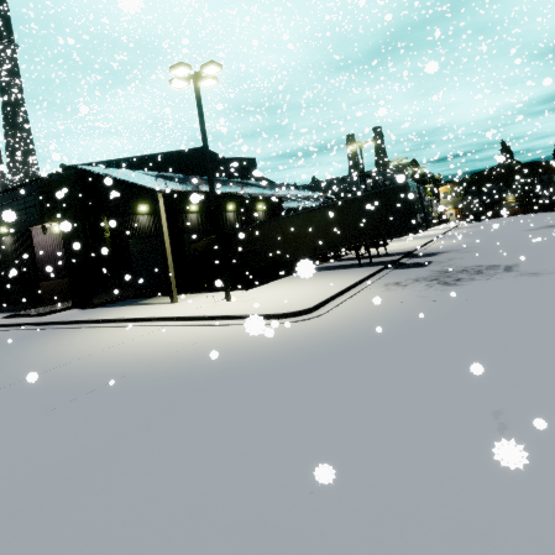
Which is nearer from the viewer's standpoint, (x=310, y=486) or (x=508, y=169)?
(x=310, y=486)

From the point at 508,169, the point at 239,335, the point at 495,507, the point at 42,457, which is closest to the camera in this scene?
the point at 495,507

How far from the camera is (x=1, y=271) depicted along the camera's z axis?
26.0 meters

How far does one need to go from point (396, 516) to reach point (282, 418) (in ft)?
8.07

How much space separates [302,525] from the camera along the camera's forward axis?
3.97 meters

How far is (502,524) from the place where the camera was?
146 inches

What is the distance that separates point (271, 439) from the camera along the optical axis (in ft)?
18.4

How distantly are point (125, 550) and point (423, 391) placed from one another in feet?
15.2

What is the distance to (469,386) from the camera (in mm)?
6494

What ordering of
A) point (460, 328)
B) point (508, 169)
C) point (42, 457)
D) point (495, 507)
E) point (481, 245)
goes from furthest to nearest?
point (508, 169) → point (481, 245) → point (460, 328) → point (42, 457) → point (495, 507)

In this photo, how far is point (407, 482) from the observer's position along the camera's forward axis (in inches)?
173

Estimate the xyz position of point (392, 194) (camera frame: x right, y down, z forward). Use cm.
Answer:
(602, -447, 2106)

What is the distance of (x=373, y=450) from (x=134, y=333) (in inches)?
441

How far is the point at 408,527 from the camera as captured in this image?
12.5 ft

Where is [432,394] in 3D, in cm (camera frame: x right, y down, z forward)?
(232, 174, 636)

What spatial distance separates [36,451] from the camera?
6095mm

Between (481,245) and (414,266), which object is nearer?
(414,266)

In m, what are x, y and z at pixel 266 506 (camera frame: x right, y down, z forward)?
(-0.13, 2.32, 4.29)

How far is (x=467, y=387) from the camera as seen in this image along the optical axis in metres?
6.46

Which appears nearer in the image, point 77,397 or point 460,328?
point 77,397

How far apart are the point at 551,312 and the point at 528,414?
561 cm

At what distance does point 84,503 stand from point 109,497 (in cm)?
28

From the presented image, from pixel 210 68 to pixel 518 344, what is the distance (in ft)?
46.7
